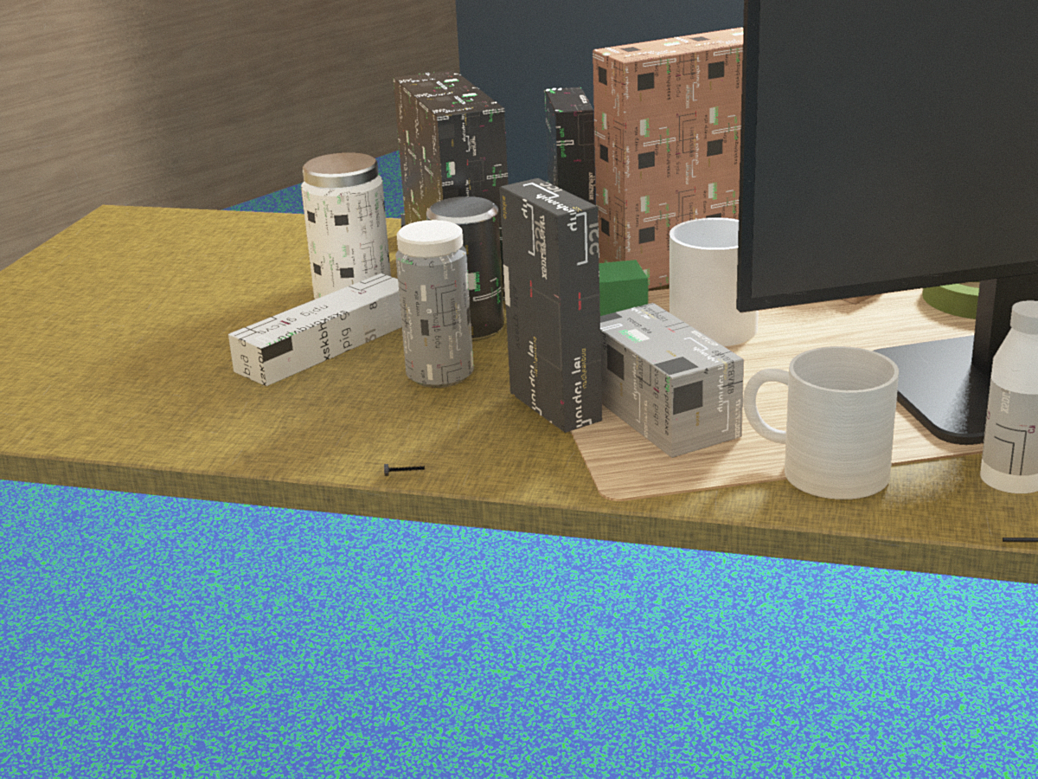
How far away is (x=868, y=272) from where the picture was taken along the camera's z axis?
1.11 m

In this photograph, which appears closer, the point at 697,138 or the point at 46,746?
the point at 697,138

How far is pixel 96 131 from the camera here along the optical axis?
329.9 cm

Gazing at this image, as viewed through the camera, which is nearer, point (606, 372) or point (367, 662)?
point (606, 372)

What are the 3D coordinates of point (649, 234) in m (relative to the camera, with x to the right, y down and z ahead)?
(0.127, -0.151, 1.394)

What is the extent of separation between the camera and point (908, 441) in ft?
3.66

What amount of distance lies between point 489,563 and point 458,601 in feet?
0.35

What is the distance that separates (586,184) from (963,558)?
597mm

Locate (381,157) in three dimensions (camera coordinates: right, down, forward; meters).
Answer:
(-0.382, -0.647, 3.973)

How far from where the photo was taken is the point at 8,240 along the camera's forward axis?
10.524ft

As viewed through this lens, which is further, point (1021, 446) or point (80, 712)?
point (80, 712)

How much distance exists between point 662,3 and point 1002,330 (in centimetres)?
162.7

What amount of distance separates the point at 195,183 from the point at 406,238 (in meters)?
2.49

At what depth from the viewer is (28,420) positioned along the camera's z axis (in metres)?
1.22

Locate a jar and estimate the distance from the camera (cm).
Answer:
[434, 303], 120.4 cm

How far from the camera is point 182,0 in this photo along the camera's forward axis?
11.066ft

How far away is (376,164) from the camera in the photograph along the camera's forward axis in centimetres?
137.4

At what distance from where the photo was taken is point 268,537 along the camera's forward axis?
2.20 m
